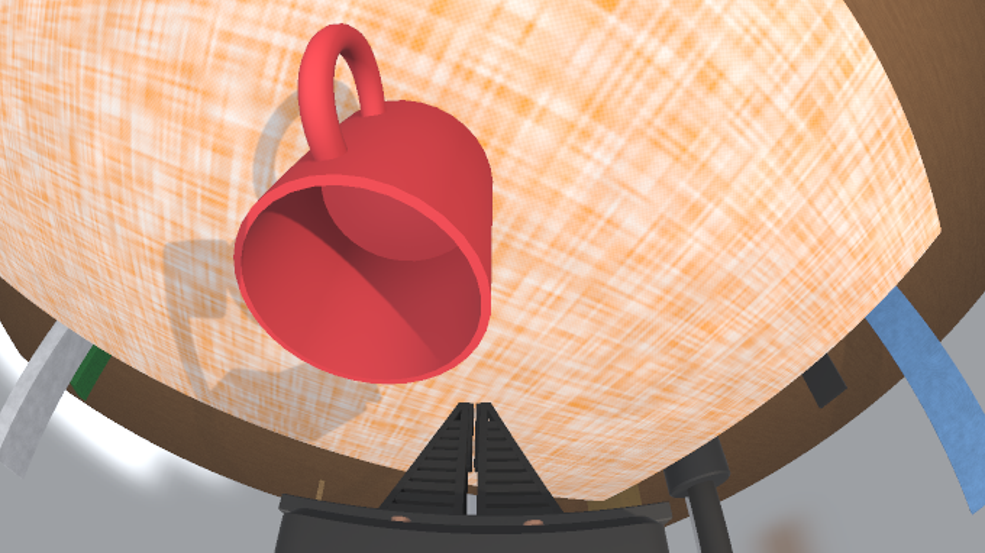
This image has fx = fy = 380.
Whether the mug is to the gripper's right.
A: Yes
B: No
B
Does the hand's line of travel pass point x=383, y=178 at a distance of 2 inches or less?
A: Yes
B: No
B
left or right for point x=174, y=323
A: left
B: right
A
Is 3 inches more than the distance from the fingertips to point x=464, y=45?
A: No
B: Yes
A
By how much should the gripper move forward to bring its tips level with point x=174, y=323?
A: 0.8 inches
B: 3.5 inches
C: 1.7 inches
B
